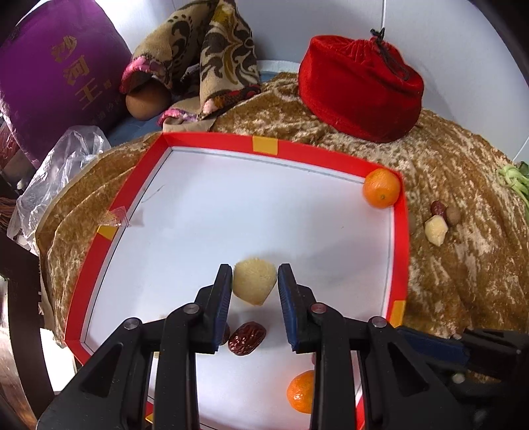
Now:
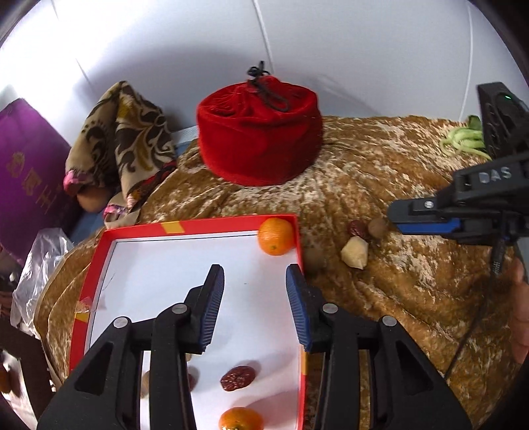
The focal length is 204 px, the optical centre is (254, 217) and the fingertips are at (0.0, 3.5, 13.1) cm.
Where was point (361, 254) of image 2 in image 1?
[442, 232]
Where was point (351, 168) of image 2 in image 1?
[435, 156]
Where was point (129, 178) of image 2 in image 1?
[215, 82]
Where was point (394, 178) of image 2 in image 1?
[465, 181]
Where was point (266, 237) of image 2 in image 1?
[378, 185]
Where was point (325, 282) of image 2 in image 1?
[410, 248]
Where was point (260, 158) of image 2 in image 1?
[374, 110]
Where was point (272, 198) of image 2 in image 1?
[370, 153]
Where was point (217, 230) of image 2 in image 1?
[317, 163]
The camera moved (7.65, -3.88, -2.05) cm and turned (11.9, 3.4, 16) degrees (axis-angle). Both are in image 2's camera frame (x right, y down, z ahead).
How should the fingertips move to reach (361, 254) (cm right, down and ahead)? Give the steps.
Same point in image 1: (442, 232)
Lens distortion: too large to triangulate
Depth by eye ≈ 16.2 cm
Right of the camera ≈ 9.5 cm
Down from the camera ≈ 3.3 cm
Offset = (right, down, depth) − fingertips = (9.5, 3.3, 16.2) − (0.0, 3.5, 13.1) = (9.5, -0.2, 3.1) cm
Is that point where the fingertips would close? no
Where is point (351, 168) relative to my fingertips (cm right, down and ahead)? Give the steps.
Same point in image 1: (435, 156)
Lens distortion: too large to triangulate
Depth by eye ≈ 22.6 cm
Right of the camera ≈ 11.9 cm
Down from the camera ≈ -5.9 cm
Offset = (right, down, depth) − fingertips = (11.9, -5.9, 22.6) − (0.0, 3.5, 13.1) = (11.9, -9.4, 9.5) cm
Is that point where the fingertips would close? no
